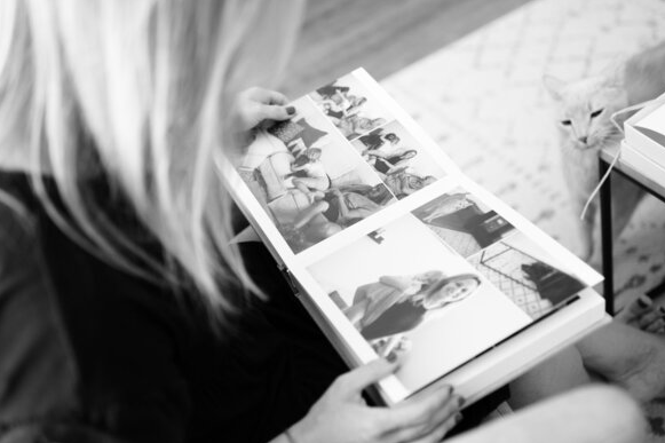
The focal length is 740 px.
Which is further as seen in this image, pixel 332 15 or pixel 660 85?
pixel 332 15

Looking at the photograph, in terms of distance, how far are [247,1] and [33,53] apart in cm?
16

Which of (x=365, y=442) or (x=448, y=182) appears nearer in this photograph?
(x=365, y=442)

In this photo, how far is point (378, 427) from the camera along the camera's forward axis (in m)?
0.65

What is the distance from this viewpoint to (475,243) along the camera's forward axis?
2.53 feet

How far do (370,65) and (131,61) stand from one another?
1.56m

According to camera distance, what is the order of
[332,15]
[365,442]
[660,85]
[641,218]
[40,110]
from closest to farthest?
[40,110] < [365,442] < [660,85] < [641,218] < [332,15]

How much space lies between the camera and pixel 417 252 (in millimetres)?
779

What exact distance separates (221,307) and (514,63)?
1.39 meters

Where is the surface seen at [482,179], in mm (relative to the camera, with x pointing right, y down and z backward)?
(324, -91, -1622)

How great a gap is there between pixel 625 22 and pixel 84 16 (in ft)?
5.58

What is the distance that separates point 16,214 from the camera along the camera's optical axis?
1.68 feet

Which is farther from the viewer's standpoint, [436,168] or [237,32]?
[436,168]

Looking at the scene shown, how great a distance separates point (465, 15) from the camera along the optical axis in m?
2.08

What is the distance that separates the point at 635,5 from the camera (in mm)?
1946

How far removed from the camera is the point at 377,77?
1.97 m

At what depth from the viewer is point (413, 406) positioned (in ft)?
2.13

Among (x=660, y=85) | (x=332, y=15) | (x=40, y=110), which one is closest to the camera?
(x=40, y=110)

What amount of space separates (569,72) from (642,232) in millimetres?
501

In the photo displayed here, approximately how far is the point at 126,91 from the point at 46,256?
0.42 feet

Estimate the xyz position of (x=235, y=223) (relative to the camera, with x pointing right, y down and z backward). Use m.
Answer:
(-0.13, 0.00, -0.98)

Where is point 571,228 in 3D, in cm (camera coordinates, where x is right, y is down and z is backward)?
(48, 1, -150)

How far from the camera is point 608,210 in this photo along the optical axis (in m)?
1.10
